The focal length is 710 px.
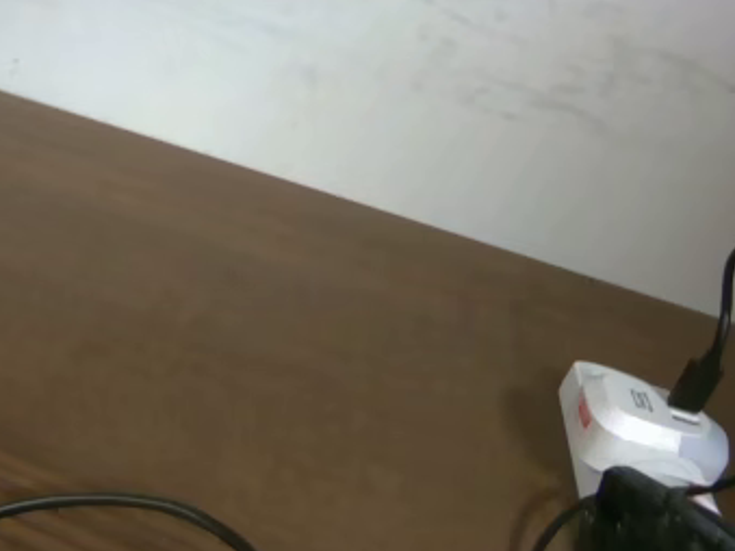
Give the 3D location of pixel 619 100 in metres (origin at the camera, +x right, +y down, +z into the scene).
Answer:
(0.198, -0.141, 0.591)

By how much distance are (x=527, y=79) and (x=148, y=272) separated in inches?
13.53

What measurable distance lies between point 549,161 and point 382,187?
0.141 meters

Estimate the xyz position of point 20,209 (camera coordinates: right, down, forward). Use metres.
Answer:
(-0.240, -0.045, 0.457)

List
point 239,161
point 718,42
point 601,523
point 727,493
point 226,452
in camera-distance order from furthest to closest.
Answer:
point 239,161, point 718,42, point 727,493, point 226,452, point 601,523

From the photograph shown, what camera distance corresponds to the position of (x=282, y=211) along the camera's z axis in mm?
580

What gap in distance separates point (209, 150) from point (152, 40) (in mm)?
110

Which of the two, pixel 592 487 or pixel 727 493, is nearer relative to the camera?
pixel 592 487

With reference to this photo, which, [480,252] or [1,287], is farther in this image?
[480,252]

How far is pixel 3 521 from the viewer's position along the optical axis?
0.264 metres

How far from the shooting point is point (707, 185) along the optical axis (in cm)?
61.9

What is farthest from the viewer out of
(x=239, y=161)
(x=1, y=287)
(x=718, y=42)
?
(x=239, y=161)

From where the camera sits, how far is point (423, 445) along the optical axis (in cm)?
39.0

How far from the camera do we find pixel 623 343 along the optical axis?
566 millimetres

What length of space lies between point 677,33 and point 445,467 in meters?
0.391

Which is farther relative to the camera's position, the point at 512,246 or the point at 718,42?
the point at 512,246

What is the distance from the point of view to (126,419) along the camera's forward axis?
33.1 cm

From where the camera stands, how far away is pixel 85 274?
418 millimetres

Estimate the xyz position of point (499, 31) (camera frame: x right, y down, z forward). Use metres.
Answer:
(0.103, -0.194, 0.570)

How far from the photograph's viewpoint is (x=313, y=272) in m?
0.511

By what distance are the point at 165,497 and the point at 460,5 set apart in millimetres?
437

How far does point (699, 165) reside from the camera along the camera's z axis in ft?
2.009

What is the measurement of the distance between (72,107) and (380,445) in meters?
0.445
